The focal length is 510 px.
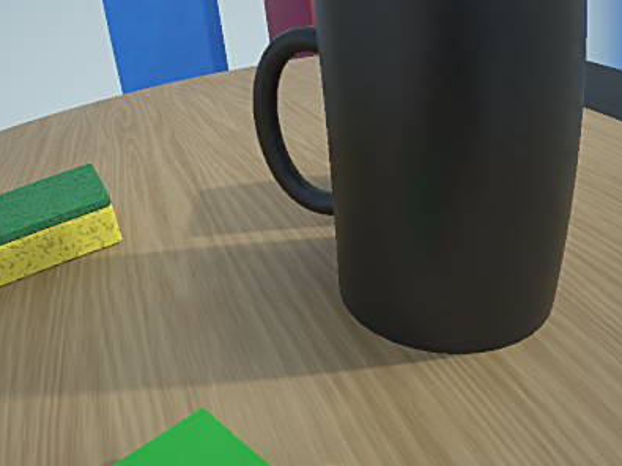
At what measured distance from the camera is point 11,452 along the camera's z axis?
0.424 feet

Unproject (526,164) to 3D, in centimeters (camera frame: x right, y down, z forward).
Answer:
(5.8, -1.9, 12.8)

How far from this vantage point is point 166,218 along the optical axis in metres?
0.271

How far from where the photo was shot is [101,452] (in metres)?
0.130

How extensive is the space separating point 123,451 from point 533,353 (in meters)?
0.132

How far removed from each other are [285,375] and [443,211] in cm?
7.0

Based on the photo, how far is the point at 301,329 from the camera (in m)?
0.176

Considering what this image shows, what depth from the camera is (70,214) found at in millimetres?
229

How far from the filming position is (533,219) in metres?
0.137

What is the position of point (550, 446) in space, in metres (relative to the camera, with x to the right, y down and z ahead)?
(0.067, 0.056, 0.121)

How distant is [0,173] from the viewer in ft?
1.346

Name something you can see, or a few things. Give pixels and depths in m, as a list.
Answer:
- sponge (14, 236): 0.217 m
- mug (441, 151): 0.128 m

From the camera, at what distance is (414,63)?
12.0 cm
